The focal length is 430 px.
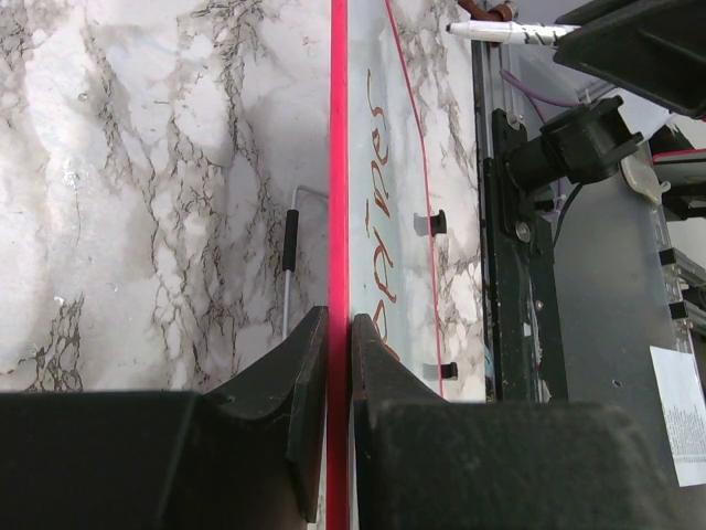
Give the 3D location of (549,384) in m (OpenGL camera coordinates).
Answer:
(0.234, -0.138, -0.517)

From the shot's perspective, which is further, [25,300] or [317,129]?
[317,129]

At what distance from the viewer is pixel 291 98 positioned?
0.404m

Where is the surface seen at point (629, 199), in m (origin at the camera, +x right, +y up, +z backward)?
(0.531, 0.138, -0.831)

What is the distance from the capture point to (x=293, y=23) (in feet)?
1.426

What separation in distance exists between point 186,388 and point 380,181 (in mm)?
186

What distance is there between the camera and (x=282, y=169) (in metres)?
0.376

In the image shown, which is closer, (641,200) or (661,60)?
(661,60)

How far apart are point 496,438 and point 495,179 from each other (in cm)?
57.5

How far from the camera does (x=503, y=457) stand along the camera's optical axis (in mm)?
31

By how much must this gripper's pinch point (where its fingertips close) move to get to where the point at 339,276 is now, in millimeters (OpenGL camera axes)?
(1, 17, 6)

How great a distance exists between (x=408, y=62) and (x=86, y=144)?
389mm

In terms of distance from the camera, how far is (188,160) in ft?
1.071

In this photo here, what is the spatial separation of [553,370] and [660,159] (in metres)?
0.682

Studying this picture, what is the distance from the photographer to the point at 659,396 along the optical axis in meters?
0.681

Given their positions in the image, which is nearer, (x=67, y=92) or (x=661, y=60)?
(x=661, y=60)

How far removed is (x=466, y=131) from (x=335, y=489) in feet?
1.765

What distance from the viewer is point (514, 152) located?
578mm

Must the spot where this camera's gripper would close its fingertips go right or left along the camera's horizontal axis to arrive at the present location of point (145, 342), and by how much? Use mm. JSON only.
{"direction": "left", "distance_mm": 129}

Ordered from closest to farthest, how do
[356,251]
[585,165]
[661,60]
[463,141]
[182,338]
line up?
[356,251], [661,60], [182,338], [585,165], [463,141]

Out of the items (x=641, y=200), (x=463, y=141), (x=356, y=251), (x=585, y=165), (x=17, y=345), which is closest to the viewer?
(x=356, y=251)

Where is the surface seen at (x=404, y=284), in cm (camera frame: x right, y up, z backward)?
(2.9, -0.8, -25.7)

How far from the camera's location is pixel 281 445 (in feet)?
0.220

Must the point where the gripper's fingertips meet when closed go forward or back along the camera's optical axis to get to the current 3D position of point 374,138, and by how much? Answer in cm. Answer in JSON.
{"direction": "forward", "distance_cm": 6.4}

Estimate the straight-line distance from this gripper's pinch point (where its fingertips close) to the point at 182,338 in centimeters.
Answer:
18.1

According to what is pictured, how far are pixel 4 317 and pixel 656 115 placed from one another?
594mm

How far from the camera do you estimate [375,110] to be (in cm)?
22.3
